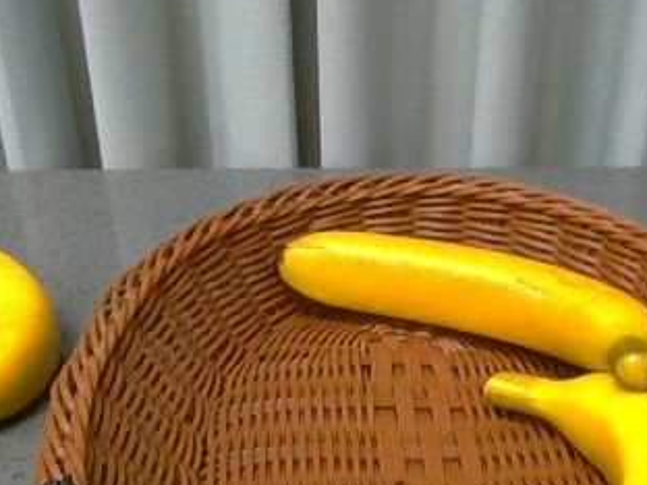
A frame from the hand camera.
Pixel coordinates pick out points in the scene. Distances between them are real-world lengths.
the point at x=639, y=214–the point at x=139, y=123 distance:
376 millimetres
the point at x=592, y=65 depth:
646 millimetres
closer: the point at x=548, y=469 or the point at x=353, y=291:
the point at x=548, y=469
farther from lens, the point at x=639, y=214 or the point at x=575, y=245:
the point at x=639, y=214
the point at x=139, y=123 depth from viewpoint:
651 millimetres
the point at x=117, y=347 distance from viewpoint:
303 millimetres
